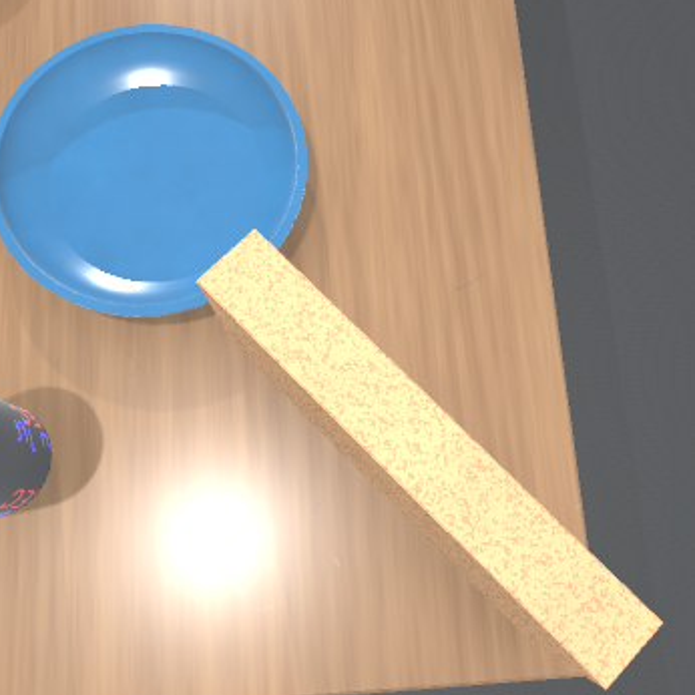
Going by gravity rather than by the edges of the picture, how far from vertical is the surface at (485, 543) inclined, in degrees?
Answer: 90
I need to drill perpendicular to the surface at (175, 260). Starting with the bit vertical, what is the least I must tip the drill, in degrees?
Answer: 0
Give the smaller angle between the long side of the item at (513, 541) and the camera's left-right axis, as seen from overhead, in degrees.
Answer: 45
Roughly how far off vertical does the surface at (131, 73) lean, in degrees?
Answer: 63
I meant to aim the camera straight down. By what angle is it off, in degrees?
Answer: 16
